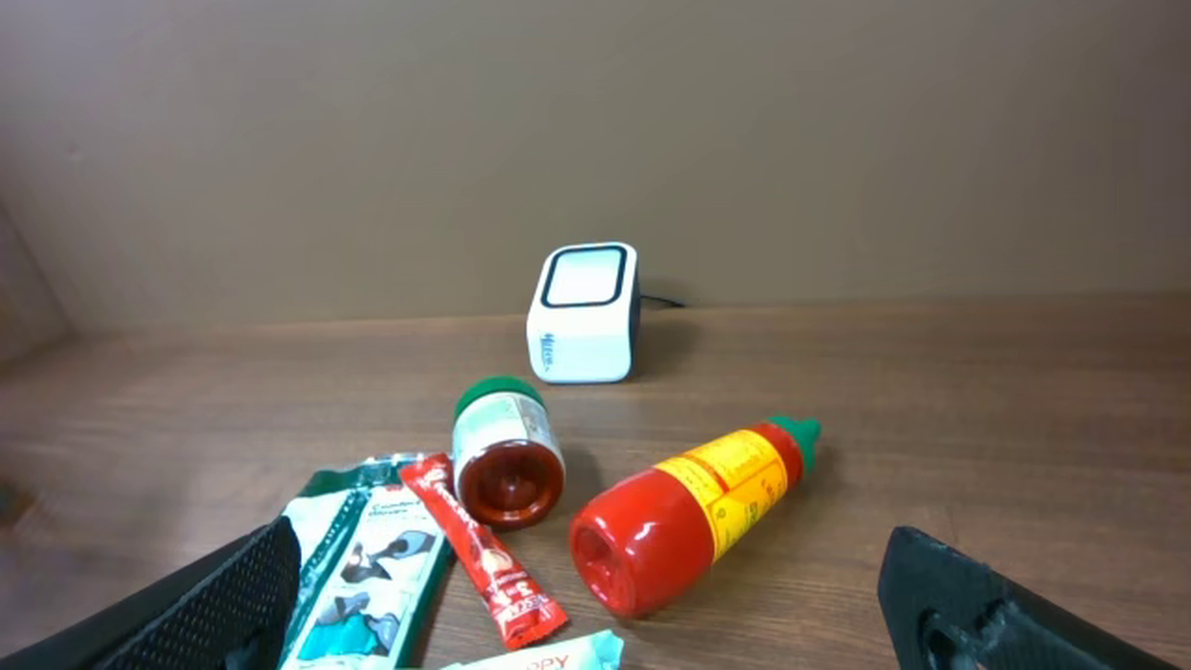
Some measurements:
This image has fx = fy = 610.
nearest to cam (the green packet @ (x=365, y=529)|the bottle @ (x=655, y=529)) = bottle
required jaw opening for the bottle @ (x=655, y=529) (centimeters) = 5.1
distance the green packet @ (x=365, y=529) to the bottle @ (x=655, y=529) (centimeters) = 19.2
